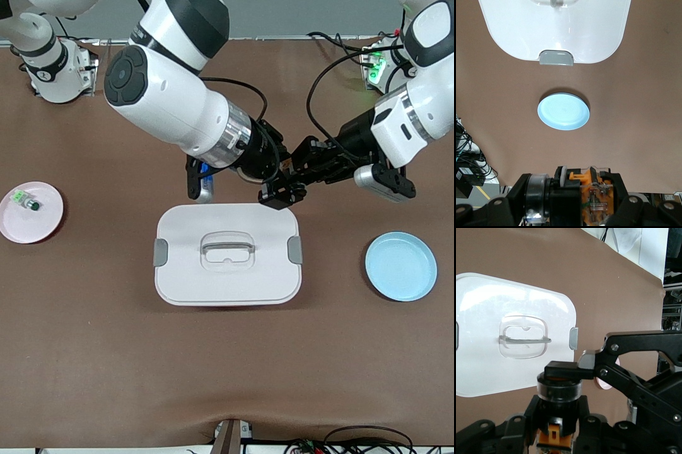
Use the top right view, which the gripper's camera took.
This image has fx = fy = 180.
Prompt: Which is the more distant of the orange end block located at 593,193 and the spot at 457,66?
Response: The spot at 457,66

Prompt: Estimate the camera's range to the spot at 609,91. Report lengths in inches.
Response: 23.5 in

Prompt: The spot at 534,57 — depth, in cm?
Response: 36.2 cm

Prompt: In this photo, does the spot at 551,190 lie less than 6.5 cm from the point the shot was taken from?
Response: No

